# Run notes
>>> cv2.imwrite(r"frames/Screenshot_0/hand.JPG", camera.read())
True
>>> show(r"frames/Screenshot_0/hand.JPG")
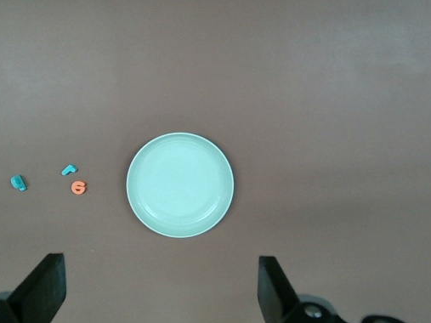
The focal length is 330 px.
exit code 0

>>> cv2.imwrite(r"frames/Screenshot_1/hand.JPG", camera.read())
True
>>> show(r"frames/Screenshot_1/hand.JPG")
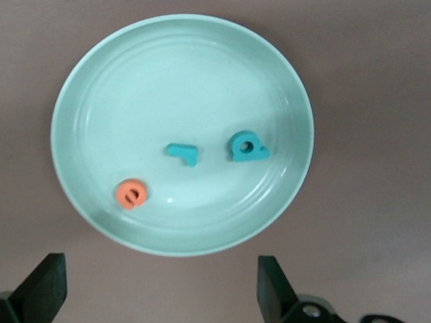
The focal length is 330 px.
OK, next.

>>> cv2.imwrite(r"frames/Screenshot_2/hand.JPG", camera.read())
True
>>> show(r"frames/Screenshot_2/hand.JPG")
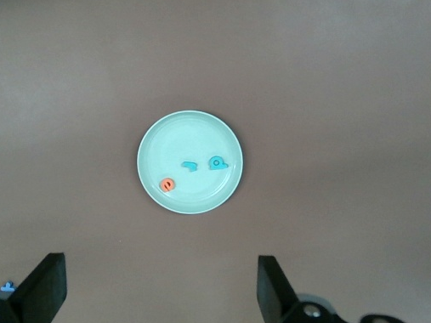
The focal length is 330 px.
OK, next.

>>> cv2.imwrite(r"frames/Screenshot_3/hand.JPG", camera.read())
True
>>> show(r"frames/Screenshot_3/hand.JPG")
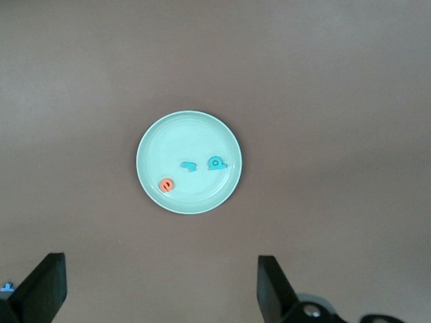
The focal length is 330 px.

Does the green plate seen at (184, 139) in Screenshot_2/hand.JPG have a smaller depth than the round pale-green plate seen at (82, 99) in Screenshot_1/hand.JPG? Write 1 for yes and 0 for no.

0

